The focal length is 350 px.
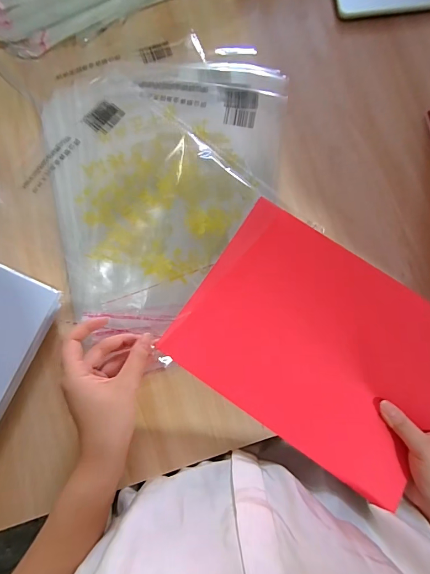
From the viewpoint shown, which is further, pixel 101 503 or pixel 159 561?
pixel 101 503

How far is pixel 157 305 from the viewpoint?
16.38 inches

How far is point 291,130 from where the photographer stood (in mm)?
441

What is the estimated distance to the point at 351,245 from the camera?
0.430 m

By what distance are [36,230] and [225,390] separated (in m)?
0.301

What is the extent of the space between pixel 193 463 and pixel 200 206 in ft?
0.994

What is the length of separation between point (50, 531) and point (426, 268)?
0.475 meters

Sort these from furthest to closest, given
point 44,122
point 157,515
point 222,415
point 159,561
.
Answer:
1. point 44,122
2. point 222,415
3. point 157,515
4. point 159,561

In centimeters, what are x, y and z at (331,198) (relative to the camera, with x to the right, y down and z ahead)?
(15.0, -11.4, 43.8)

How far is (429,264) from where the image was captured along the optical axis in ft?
1.380

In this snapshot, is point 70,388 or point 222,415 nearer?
point 70,388

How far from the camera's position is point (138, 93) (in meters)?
0.452

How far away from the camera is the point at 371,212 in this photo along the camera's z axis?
1.422 feet

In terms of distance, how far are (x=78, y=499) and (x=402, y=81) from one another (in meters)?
0.610

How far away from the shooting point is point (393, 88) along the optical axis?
1.496 feet

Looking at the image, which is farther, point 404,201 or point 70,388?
point 404,201

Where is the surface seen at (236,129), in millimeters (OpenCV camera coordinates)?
(28, -203, 443)

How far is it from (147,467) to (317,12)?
0.626 meters

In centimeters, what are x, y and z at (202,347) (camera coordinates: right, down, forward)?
(-1.2, 6.4, 37.4)

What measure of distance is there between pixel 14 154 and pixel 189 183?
0.232 m

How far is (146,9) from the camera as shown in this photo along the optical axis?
468 mm

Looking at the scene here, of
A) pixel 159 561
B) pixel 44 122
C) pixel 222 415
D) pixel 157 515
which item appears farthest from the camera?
pixel 44 122

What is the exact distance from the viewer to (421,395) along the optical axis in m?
0.362
